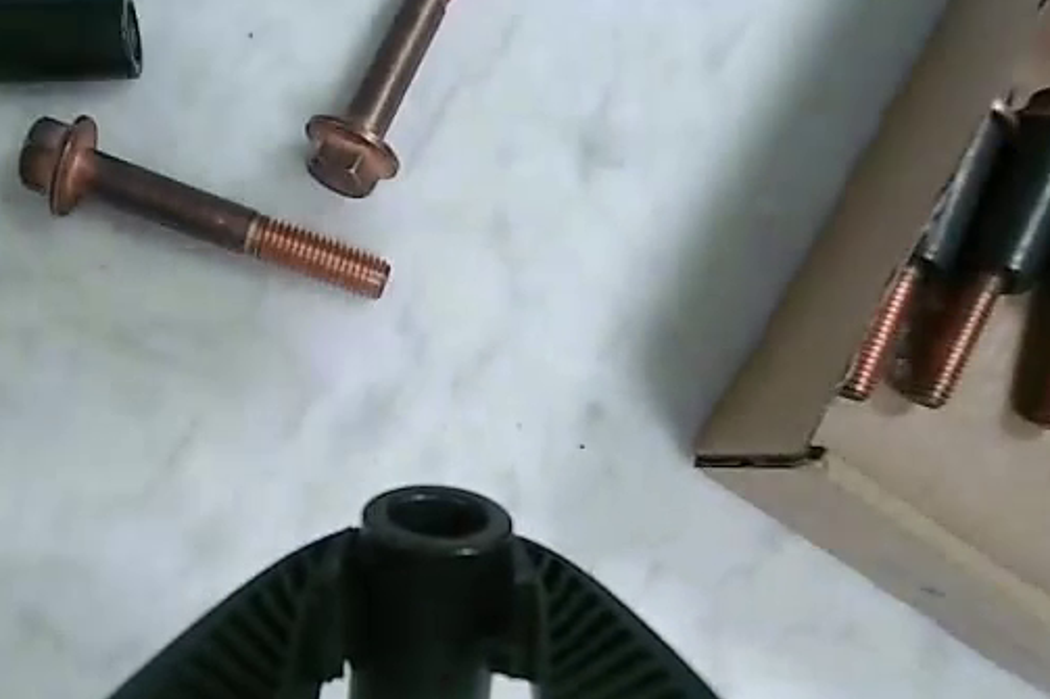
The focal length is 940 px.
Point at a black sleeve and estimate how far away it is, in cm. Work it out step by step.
Pixel: (422, 633)
Endpoints: (347, 640), (499, 640)
Size in pixels = 499 − 347 = 152 px
Actual size ≈ 2.0 cm
Depth = focal length × actual size / size in pixels = 940 × 2.0 / 152 = 12.4 cm
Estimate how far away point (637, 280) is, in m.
0.205
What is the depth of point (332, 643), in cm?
12.0
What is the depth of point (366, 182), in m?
0.190
